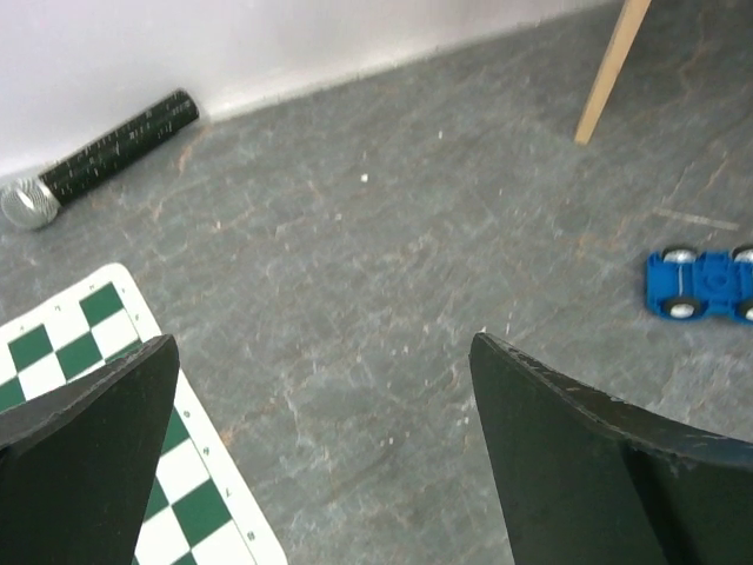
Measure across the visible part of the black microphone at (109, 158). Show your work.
Actual size ≈ 23.1 cm
Edges: (7, 217), (197, 109)
Apparent size = sqrt((197 - 7)^2 + (217 - 109)^2) = 219 px
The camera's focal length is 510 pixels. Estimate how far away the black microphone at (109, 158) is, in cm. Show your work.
Distance = focal length * actual size / apparent size = 510 * 23.1 / 219 = 53.8 cm
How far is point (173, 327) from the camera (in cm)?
46.9
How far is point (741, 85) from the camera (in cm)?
53.4
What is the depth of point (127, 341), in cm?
46.5
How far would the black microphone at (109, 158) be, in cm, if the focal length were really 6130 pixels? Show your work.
Distance = focal length * actual size / apparent size = 6130 * 23.1 / 219 = 646.6 cm
